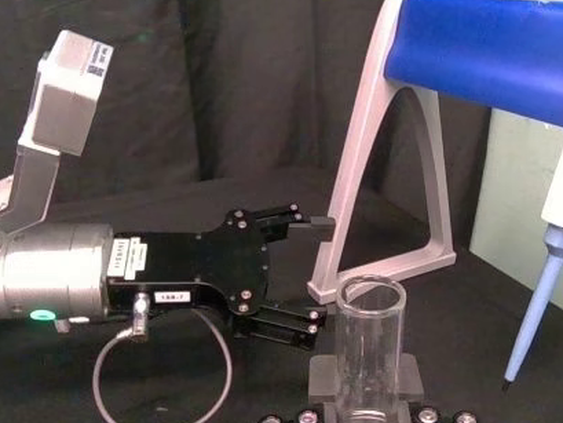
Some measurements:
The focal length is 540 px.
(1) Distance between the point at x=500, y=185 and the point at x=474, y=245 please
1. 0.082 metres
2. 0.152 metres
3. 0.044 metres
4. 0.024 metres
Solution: 2.
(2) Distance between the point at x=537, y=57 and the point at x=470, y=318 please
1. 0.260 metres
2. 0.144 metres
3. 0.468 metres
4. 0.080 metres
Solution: 1.
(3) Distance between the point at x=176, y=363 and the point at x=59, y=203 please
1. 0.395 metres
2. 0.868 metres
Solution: 1.
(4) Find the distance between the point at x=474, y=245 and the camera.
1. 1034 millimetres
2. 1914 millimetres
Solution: 1.
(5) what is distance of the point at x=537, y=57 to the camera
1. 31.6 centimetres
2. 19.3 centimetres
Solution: 1.
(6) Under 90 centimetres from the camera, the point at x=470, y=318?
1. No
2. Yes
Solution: 2.
